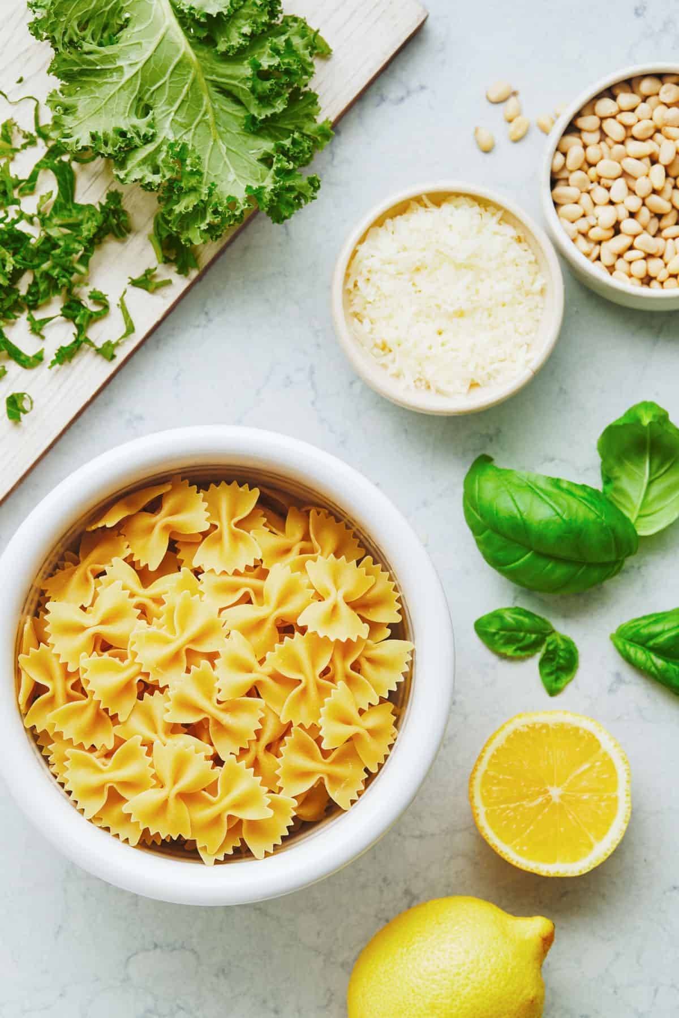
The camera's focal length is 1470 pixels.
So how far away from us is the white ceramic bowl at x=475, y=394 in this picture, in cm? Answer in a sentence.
Looking through the camera, the white ceramic bowl at x=475, y=394 is about 53.5 centimetres away.

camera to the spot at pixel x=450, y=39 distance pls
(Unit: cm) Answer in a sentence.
The camera sees the spot at pixel x=450, y=39 at a depth of 55.5 centimetres.

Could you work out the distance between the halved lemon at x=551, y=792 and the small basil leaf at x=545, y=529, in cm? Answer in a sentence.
A straight line from the halved lemon at x=551, y=792 to the small basil leaf at x=545, y=529 would be 9.5 centimetres long.

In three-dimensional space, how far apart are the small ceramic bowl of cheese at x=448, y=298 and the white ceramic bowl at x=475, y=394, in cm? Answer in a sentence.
The actual distance between the small ceramic bowl of cheese at x=448, y=298 and the white ceramic bowl at x=475, y=394 is close to 3.6 centimetres.

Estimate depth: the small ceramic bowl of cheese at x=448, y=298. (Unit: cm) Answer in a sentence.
By my estimate, the small ceramic bowl of cheese at x=448, y=298 is 53.7 centimetres from the camera.

